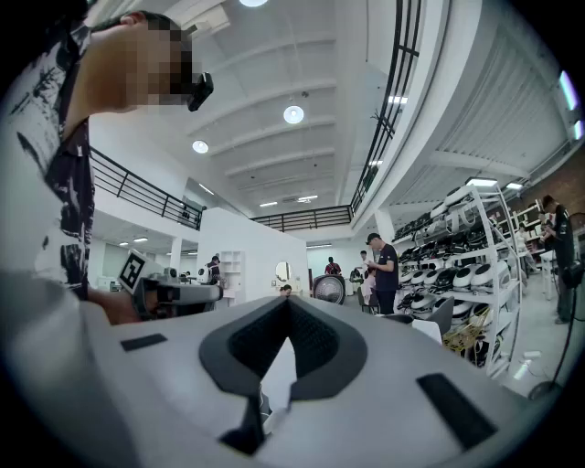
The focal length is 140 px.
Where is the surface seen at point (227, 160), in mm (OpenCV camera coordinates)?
(-3006, -3256, 5743)

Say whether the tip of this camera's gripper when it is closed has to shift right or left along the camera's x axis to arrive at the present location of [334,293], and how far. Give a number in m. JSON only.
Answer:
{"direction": "right", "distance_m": 0.328}

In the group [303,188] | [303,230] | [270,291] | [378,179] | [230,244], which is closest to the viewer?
[378,179]

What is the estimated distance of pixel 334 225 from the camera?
5.347 meters

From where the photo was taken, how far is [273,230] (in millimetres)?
4152

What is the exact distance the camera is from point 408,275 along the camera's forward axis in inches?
76.97

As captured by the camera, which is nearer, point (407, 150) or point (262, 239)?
point (407, 150)

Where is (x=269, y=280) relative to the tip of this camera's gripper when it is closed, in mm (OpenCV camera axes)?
(-614, 1381, 3631)

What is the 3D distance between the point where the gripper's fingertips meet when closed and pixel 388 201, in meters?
3.046

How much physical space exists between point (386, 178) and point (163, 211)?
5.955m

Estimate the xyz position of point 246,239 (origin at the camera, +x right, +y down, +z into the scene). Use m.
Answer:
(-1.410, 0.326, 4.208)

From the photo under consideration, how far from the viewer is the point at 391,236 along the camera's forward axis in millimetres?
2457

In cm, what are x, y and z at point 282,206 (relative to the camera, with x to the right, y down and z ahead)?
(-55.6, -159.2, 921.1)

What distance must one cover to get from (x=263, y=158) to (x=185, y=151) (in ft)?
11.114

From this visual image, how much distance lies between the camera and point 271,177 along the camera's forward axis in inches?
274.54

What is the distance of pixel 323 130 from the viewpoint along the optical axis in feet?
15.339

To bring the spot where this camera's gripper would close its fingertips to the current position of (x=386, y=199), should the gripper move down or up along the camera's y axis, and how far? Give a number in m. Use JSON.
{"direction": "up", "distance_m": 0.623}

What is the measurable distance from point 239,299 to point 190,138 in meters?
6.252

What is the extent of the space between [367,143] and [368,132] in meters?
0.579

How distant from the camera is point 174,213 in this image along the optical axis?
13.069 feet

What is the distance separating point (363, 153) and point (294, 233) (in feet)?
15.226

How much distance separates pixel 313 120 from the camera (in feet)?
14.081

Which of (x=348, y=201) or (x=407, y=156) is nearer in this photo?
(x=407, y=156)

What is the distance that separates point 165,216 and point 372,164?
635.8cm

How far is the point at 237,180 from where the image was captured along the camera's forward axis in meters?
6.977

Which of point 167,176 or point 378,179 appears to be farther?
point 167,176

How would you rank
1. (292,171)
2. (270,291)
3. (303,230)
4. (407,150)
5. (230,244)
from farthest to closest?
(292,171)
(303,230)
(230,244)
(270,291)
(407,150)
